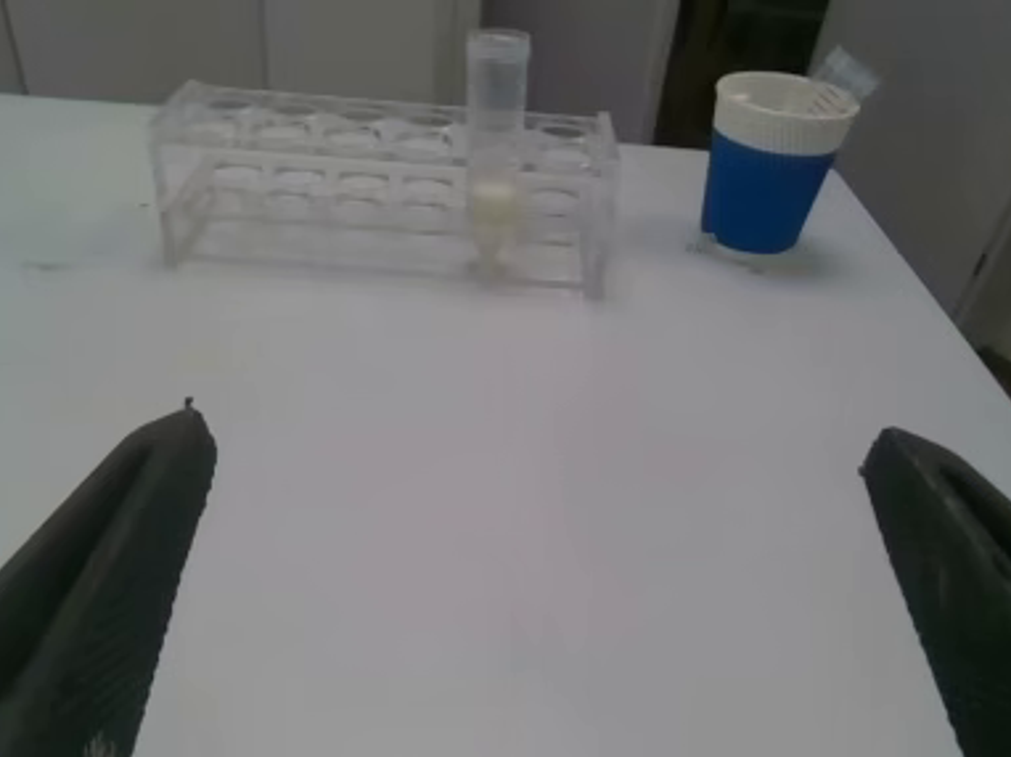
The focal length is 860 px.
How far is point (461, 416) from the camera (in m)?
0.380
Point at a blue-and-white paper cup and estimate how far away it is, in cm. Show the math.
Pixel: (782, 115)
Endpoints: (768, 253), (791, 75)
Size in pixels = √((791 − 768)² + (253 − 75)²) = 179 px
Actual size ≈ 10.2 cm
Distance from the camera = focal length × actual size ÷ size in pixels = 860 × 10.2 ÷ 179 = 49.0 cm
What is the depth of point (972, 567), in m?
0.088
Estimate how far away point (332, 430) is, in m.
0.368
